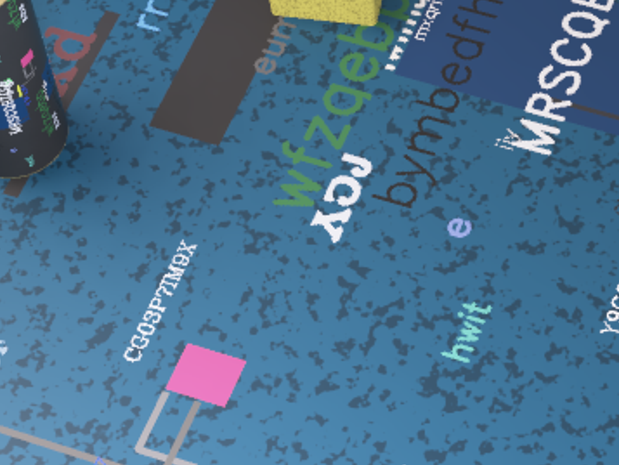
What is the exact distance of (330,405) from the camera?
1.073 m

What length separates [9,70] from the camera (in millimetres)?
1087

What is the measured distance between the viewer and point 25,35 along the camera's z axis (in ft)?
3.549

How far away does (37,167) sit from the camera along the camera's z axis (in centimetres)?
115.2

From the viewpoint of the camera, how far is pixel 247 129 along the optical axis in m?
1.164

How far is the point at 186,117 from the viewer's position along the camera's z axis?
1.171 metres

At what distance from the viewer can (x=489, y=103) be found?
116.0 centimetres

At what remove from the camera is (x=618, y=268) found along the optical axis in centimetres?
110.0
